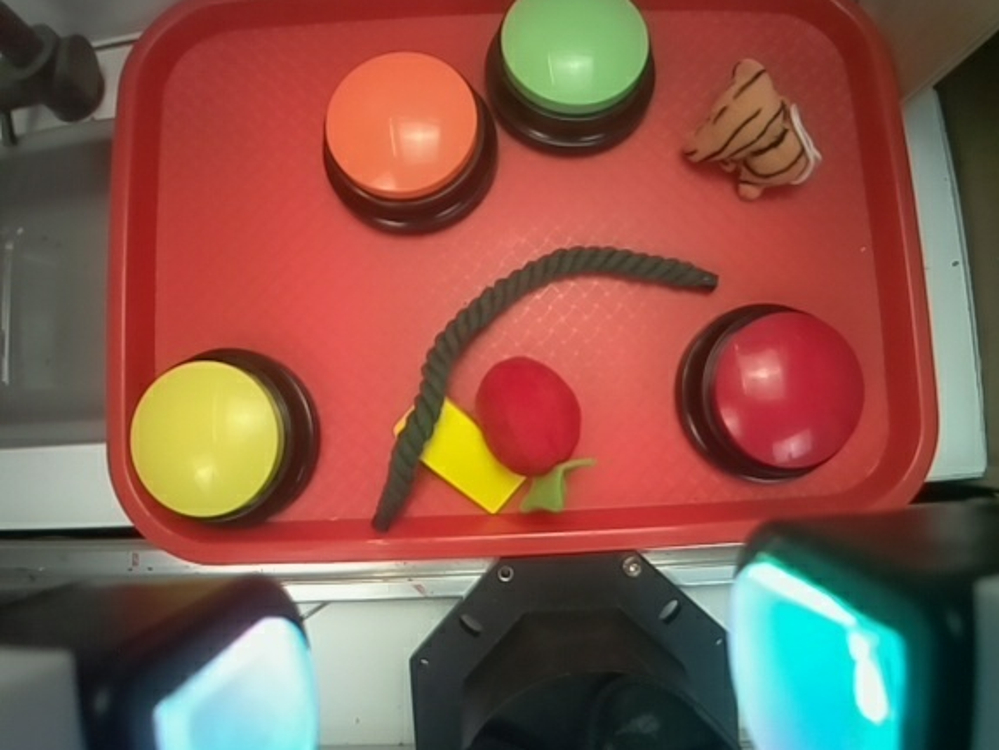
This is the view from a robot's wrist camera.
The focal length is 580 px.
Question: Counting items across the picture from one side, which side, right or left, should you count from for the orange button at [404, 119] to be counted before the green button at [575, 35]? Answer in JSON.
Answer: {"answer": "left"}

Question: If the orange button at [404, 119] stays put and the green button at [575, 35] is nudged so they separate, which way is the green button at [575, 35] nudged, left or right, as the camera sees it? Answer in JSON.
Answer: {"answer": "right"}

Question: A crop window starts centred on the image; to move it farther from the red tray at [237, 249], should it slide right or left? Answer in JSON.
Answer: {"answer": "right"}

